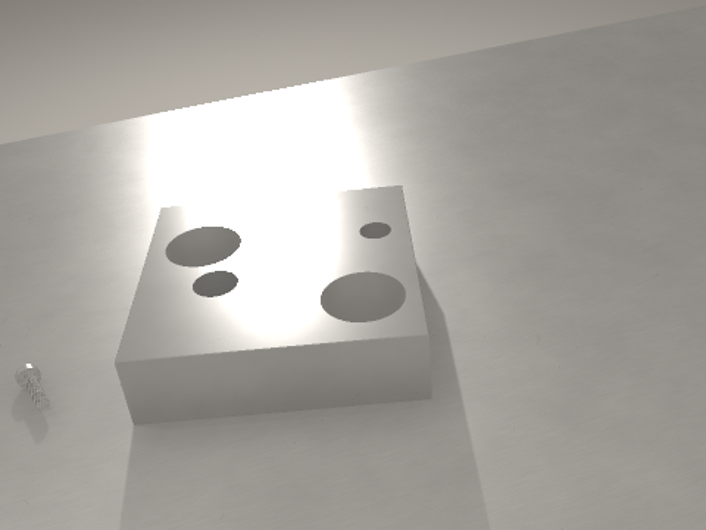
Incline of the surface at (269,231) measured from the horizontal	0°
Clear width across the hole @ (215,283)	0.029 m
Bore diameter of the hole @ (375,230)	0.021 m
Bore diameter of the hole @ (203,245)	0.052 m
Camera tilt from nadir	57°
